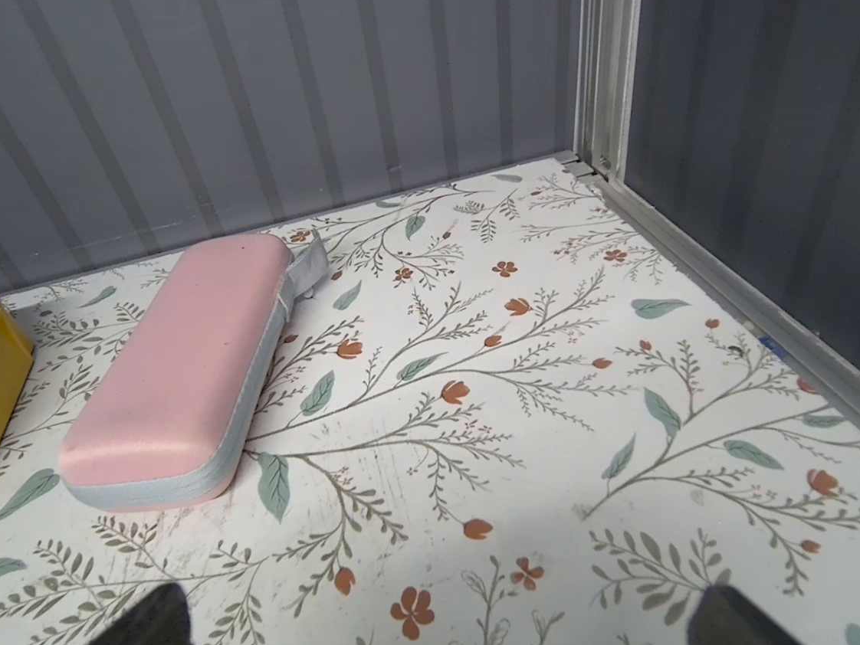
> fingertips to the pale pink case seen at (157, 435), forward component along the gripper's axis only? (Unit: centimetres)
11.6
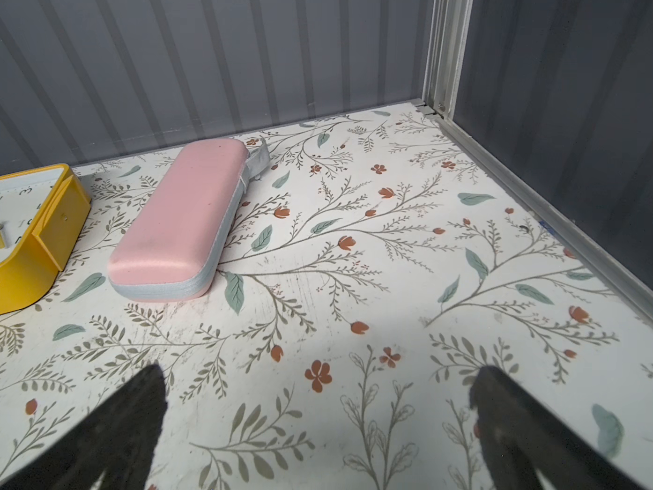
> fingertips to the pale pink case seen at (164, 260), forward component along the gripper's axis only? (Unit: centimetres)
11.9
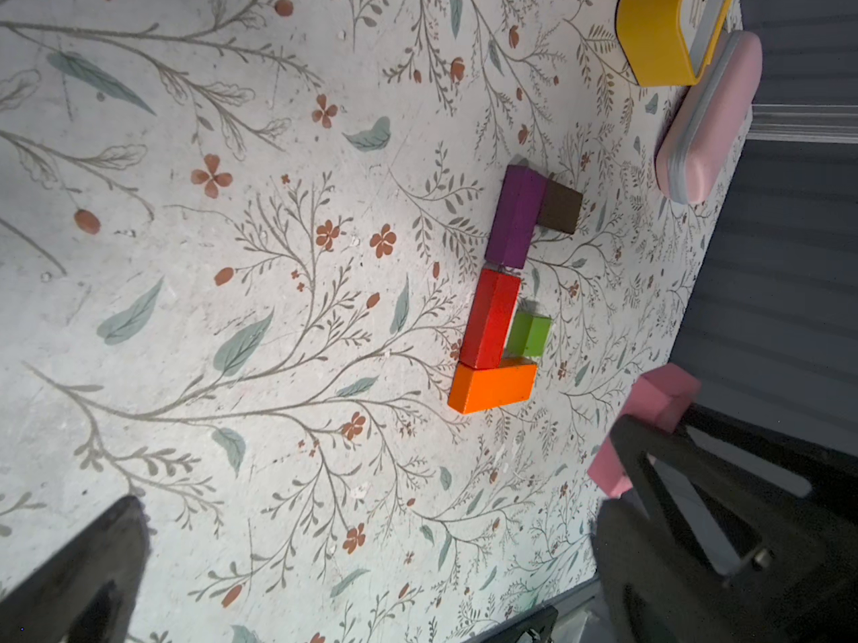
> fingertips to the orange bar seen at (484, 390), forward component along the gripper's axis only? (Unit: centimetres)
17.0
